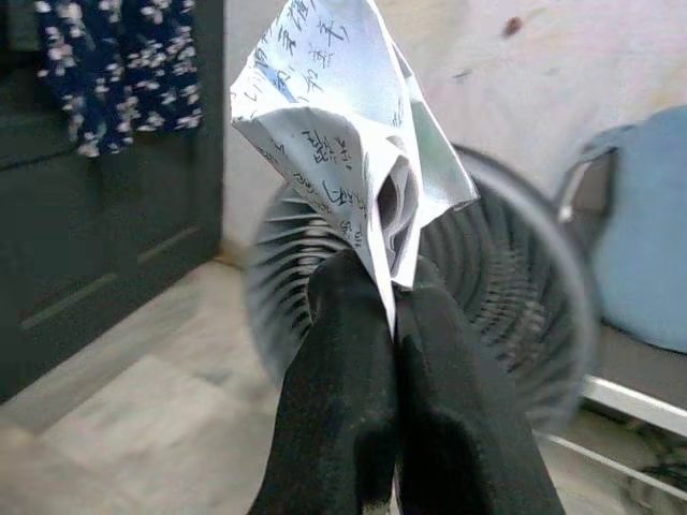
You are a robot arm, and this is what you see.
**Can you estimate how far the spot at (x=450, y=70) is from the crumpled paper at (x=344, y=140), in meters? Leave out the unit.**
0.929

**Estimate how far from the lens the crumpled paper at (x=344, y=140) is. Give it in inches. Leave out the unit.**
3.4

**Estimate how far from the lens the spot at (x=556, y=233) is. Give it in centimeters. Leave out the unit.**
24.5

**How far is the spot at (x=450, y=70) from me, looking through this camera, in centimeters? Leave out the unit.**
91.2

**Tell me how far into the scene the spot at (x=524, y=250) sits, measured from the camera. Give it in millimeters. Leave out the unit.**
252

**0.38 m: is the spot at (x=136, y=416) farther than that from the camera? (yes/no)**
yes

